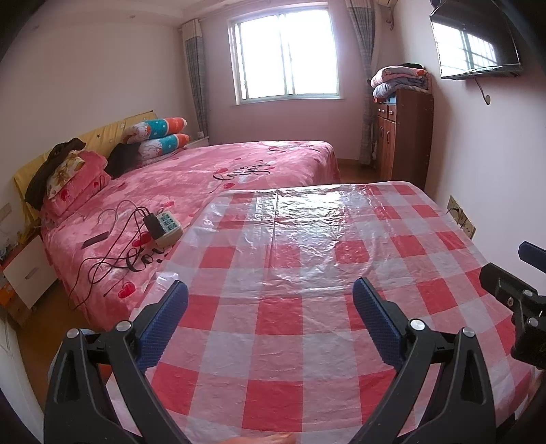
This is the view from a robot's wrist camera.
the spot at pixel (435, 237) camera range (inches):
12.2
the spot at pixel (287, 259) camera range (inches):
12.8
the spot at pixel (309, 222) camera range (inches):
16.0
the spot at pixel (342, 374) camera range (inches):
6.3
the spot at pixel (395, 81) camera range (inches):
40.0
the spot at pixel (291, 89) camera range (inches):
90.9
